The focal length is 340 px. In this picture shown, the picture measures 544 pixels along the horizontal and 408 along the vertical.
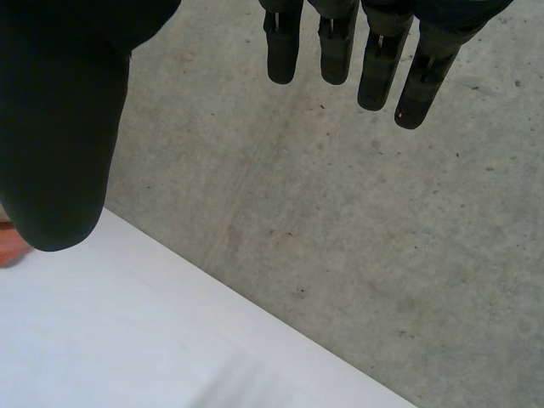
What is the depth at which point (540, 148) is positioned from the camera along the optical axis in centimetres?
56.4

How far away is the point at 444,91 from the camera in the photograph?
605mm

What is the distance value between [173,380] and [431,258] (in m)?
0.478

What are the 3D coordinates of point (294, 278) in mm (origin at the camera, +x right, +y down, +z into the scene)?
(52, 158, 687)

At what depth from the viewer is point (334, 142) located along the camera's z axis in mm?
663

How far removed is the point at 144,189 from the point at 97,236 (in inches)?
6.88

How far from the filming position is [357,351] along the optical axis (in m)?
0.651

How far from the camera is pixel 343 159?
65.7 cm

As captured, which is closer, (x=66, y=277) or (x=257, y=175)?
(x=66, y=277)

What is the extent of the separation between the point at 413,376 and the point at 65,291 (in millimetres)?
609

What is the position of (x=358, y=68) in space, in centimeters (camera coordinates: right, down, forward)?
(17.3, -25.8, 64.7)

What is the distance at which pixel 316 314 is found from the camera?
2.212ft

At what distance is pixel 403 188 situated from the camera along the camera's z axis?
626mm

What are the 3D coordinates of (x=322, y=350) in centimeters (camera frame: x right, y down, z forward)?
(10.5, 29.3, 65.4)

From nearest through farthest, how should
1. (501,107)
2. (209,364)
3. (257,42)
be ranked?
(209,364)
(501,107)
(257,42)

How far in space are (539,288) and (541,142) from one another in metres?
0.249

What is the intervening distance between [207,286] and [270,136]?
1.095ft

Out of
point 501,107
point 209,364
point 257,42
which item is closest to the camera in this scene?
point 209,364

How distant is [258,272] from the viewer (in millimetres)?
709

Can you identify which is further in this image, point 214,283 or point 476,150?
point 214,283

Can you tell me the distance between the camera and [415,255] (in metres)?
0.621

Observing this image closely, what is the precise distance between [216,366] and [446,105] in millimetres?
581
